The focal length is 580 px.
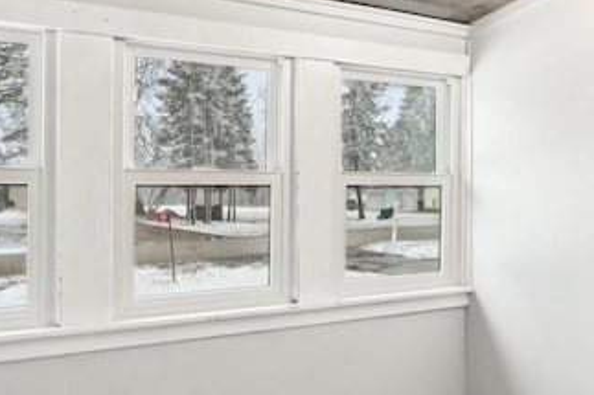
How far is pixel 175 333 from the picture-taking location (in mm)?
2235

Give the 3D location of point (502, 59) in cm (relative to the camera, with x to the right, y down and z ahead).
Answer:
(96, -64, 266)

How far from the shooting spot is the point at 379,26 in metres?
2.69

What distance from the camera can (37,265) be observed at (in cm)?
212

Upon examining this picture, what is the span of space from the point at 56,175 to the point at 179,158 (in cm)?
46

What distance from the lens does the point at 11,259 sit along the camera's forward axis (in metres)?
2.10

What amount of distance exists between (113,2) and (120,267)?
38.1 inches

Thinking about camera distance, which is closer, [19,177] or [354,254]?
[19,177]

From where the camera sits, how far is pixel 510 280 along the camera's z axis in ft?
8.42

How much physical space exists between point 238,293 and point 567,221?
1381 millimetres

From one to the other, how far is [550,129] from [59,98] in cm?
190

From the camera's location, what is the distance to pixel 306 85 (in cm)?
250

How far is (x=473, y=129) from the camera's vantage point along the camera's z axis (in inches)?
111

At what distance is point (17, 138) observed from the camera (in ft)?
6.97

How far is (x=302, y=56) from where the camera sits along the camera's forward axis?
248 centimetres

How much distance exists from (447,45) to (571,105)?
0.77m

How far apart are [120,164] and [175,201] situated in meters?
0.25

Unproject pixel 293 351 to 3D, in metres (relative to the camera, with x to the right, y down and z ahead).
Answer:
(-0.01, 0.66, 2.45)

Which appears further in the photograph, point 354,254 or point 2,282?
point 354,254

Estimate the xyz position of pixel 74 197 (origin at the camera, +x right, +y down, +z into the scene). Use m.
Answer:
(-0.77, 0.00, 2.11)

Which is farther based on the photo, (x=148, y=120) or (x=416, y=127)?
(x=416, y=127)
